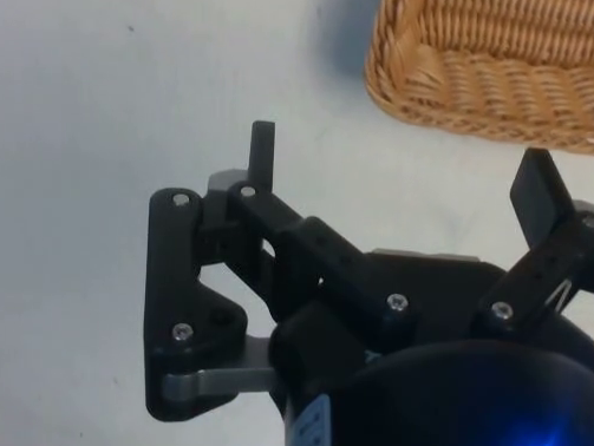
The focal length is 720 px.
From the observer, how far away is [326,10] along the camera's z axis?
44.3cm

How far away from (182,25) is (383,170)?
0.17 m

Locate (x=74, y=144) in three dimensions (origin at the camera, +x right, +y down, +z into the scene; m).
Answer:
(-0.150, -0.053, 0.494)

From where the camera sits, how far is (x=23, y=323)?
0.59 m

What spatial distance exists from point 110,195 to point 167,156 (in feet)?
0.18

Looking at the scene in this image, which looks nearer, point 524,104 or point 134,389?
point 524,104

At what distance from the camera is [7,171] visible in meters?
0.51

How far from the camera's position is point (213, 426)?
67.8 cm

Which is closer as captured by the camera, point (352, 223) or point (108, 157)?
point (108, 157)

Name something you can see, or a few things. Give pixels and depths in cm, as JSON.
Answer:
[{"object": "basket", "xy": [484, 107], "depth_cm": 42.5}]

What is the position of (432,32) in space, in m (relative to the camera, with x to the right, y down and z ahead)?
(0.082, -0.115, 0.437)

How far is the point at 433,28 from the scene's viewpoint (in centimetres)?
43.7

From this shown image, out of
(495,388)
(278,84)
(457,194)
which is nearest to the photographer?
(495,388)

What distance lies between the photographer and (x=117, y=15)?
442mm

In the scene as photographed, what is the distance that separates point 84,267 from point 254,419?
0.745 ft

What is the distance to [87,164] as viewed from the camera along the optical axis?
0.50 meters

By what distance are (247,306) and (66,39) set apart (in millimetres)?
248

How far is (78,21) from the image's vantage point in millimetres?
444
